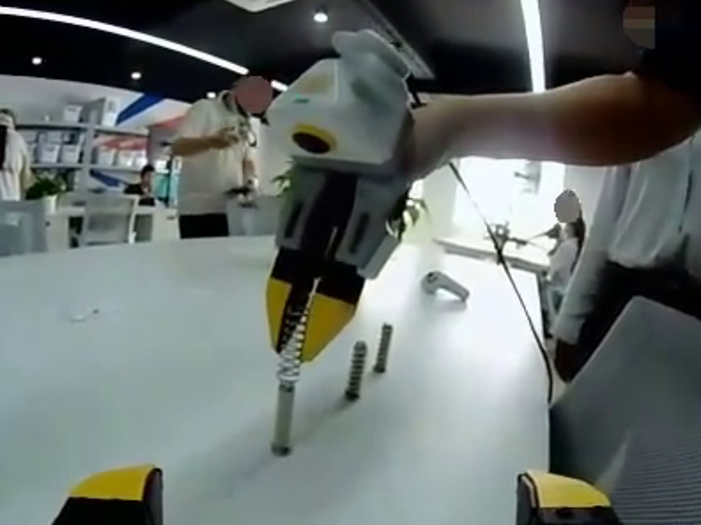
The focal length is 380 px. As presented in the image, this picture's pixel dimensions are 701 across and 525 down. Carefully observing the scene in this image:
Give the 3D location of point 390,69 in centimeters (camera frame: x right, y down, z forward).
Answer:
(2.1, -10.3, 17.9)

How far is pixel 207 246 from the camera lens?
1.21 meters

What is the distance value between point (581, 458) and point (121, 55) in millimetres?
5879

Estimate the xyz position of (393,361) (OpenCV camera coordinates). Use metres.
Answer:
(0.055, 0.124, 0.453)

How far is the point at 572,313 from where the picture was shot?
65.8cm

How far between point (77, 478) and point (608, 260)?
0.80 m

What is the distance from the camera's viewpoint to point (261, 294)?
0.69m

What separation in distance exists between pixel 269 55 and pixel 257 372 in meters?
5.00

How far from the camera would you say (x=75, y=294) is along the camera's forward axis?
0.52 metres

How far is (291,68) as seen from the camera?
4715mm

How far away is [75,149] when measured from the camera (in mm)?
3952

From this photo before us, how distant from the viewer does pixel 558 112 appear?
9.80 inches

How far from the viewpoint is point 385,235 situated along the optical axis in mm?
222

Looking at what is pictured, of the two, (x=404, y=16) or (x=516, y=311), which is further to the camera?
(x=404, y=16)

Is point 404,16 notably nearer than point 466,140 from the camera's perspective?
No

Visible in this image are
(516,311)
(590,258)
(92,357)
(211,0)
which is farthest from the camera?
(211,0)

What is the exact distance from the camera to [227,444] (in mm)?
245

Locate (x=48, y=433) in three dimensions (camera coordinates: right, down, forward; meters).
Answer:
(-0.234, 0.125, 0.192)

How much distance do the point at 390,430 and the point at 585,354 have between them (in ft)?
1.76

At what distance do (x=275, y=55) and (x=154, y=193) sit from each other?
7.775 feet

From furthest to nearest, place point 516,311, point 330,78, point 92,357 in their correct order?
1. point 516,311
2. point 92,357
3. point 330,78

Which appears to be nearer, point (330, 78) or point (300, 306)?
point (330, 78)

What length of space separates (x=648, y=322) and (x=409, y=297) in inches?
22.24
